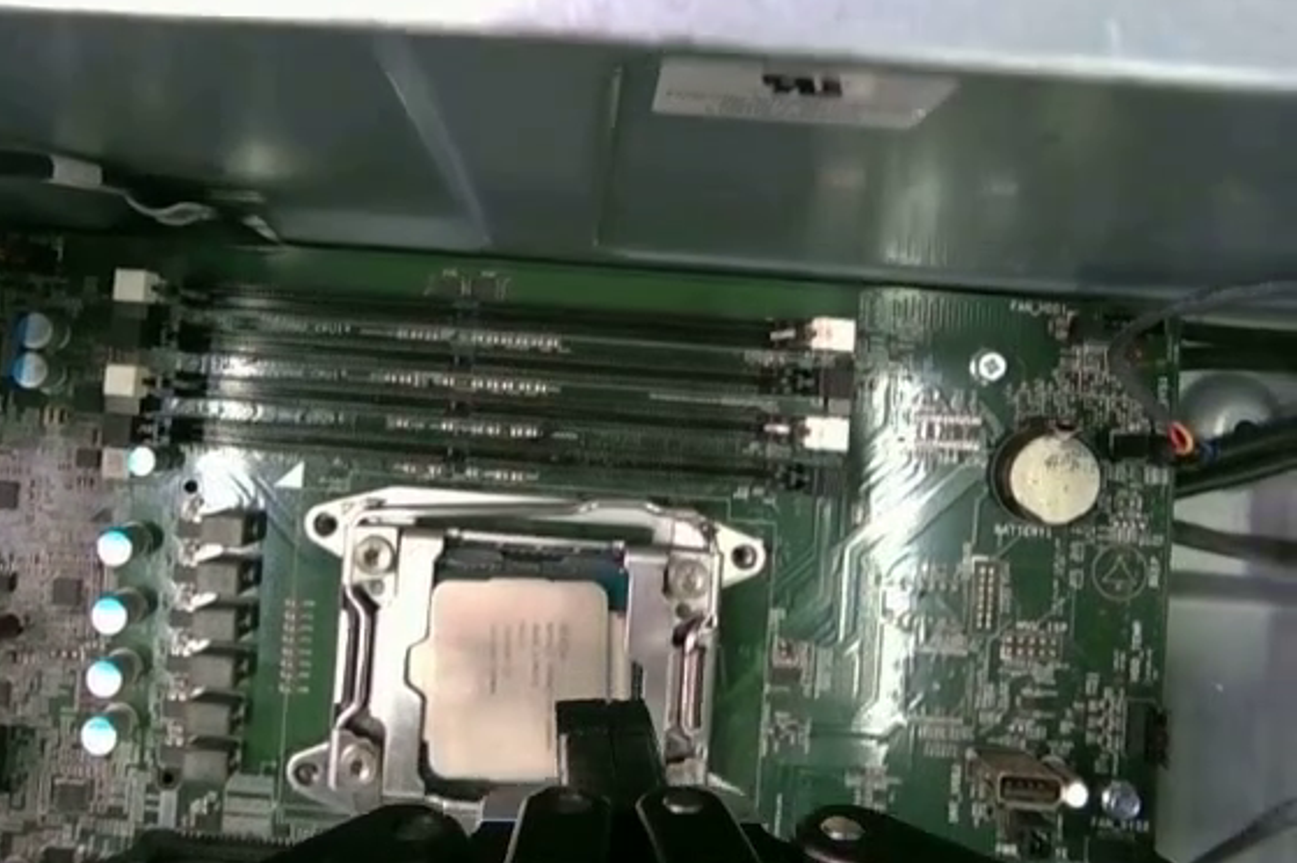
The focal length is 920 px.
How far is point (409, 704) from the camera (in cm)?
19.9
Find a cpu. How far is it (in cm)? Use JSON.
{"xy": [506, 676], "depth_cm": 19.8}
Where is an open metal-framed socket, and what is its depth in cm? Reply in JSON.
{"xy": [358, 611], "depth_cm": 20.2}
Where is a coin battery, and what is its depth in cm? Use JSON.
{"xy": [1047, 472], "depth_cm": 20.0}
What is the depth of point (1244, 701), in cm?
21.7
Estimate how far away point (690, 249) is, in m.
0.194
